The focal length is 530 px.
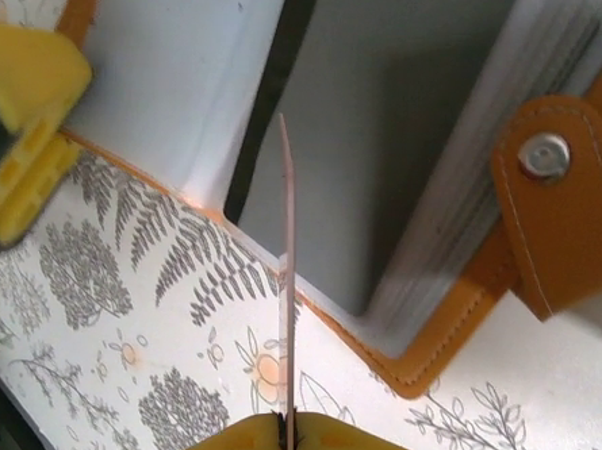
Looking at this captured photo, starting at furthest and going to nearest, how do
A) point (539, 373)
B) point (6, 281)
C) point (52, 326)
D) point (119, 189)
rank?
point (6, 281)
point (52, 326)
point (119, 189)
point (539, 373)

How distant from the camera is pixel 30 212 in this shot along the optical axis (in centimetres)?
18.4

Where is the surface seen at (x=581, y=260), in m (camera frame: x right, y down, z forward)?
(0.052, 0.007, 0.099)

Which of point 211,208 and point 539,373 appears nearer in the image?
point 539,373

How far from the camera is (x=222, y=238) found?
0.178 metres

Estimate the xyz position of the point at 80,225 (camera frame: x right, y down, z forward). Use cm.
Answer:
(-9.8, 0.0, 23.2)

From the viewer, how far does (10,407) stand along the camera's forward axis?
1.013ft

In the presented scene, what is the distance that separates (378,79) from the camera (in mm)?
117

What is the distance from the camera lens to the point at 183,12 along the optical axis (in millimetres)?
149

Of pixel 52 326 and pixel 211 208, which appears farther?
pixel 52 326

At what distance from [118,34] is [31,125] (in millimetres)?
44

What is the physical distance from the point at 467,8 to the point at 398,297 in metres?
0.062

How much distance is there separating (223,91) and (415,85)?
57 millimetres

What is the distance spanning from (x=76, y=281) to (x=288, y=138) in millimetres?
157

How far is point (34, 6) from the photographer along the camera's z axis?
228mm

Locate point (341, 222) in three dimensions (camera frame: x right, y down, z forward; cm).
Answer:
(1.0, -0.1, 12.6)

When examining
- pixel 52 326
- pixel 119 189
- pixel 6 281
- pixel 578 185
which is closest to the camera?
pixel 578 185

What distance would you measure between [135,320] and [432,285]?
140 millimetres

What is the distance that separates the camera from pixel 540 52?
3.92 inches

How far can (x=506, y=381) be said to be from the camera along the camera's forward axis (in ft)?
0.413

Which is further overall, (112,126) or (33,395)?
(33,395)

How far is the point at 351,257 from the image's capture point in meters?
0.126
